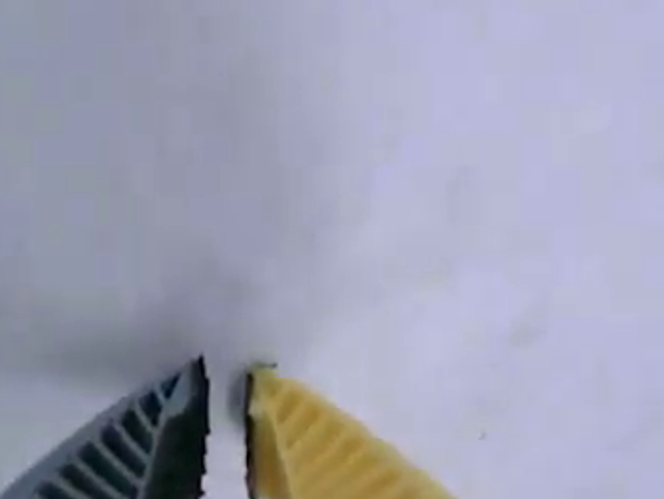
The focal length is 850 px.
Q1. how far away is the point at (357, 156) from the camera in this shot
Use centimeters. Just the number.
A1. 13.2

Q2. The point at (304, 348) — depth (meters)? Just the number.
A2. 0.133

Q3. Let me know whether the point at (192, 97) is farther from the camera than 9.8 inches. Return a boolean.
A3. False

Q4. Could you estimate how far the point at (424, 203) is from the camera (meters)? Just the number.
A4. 0.135

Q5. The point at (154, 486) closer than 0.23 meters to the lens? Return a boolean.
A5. True

